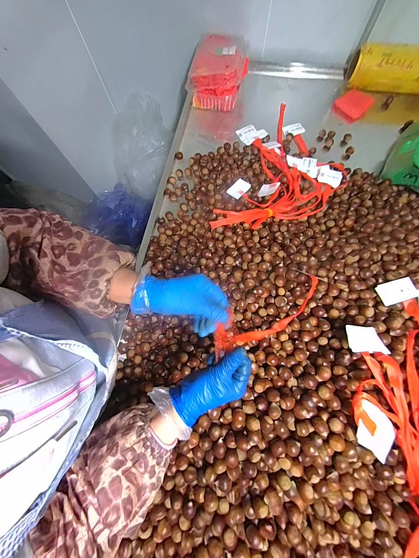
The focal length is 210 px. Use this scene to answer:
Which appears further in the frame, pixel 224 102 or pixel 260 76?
pixel 260 76

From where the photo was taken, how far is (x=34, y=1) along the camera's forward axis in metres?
0.564

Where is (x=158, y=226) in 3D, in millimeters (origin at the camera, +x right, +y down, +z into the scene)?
(-140, -145, 589)

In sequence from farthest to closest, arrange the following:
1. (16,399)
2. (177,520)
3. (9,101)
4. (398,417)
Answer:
(9,101)
(177,520)
(398,417)
(16,399)

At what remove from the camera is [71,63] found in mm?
762

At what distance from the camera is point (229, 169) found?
2.064ft

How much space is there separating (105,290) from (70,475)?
23.5cm

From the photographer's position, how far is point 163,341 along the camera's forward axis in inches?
18.76

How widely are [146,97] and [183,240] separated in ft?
2.711

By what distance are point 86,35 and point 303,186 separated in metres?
0.829

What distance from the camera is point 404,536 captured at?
1.075 feet

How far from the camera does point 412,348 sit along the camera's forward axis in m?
0.401

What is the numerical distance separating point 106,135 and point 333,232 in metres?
1.180

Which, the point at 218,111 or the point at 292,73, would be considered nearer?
the point at 218,111

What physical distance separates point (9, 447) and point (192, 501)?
13.42 inches

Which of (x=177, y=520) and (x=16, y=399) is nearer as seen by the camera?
(x=16, y=399)

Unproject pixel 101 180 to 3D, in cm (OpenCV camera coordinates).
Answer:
(-56.4, -51.2, 110.7)

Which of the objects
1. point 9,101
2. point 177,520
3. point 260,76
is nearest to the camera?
point 177,520

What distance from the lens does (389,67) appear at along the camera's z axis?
633 millimetres

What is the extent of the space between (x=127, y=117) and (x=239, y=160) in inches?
28.57

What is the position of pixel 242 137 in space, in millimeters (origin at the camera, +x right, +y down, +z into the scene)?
(106, -456, 685)

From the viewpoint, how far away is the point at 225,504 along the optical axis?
34.2cm

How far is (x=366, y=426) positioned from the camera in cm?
33.4
